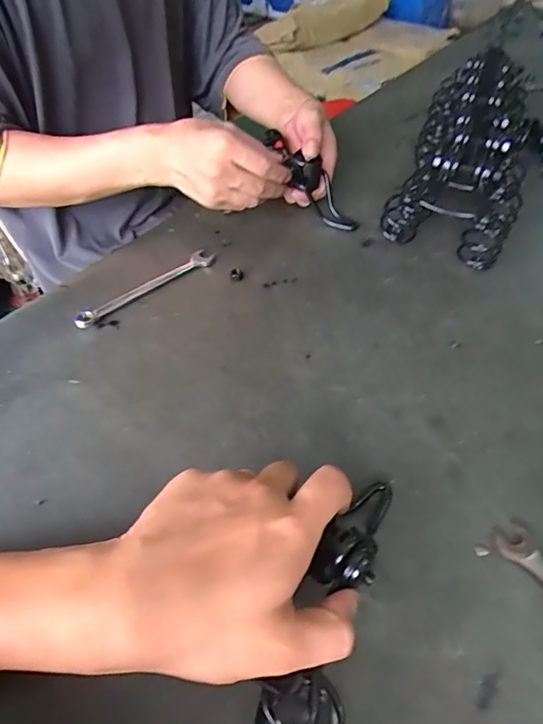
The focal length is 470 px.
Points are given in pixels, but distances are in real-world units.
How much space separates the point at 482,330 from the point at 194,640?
38.9 cm

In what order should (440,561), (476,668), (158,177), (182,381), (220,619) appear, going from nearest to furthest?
1. (220,619)
2. (476,668)
3. (440,561)
4. (182,381)
5. (158,177)

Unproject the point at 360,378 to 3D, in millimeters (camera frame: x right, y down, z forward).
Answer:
(81, 15, 428)

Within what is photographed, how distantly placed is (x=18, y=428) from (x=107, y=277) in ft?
0.64

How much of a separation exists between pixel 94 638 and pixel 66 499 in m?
0.17

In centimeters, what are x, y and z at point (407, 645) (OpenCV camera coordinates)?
(8.4, 17.5, 29.1)

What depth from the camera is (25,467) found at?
14.46 inches

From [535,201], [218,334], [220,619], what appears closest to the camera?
[220,619]

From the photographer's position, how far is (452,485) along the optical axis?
36.3cm

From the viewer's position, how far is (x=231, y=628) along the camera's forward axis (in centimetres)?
21.1

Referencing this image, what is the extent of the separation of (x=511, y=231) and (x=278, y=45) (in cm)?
194.6

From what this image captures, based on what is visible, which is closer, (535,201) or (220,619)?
(220,619)

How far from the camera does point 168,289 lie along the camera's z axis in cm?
51.2

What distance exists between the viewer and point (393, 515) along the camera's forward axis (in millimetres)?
344

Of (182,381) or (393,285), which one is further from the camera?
(393,285)

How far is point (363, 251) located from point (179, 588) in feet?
1.43

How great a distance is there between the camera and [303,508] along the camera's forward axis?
250 millimetres

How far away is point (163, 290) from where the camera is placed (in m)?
0.51

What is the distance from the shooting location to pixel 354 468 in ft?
1.22

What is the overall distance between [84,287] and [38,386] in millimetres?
133

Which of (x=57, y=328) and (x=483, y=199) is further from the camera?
(x=483, y=199)

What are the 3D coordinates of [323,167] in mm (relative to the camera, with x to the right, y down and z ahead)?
(63, -233, 565)

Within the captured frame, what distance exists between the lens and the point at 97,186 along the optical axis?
0.56 metres
